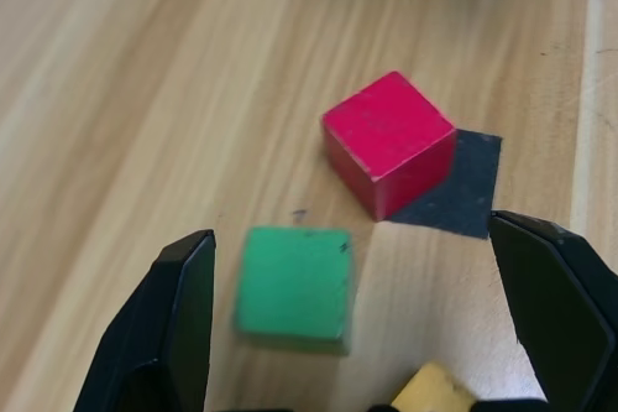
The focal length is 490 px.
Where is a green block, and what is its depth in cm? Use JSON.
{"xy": [293, 285], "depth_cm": 17.8}
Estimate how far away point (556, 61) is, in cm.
23.9
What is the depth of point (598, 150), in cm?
21.6
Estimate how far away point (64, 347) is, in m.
0.215
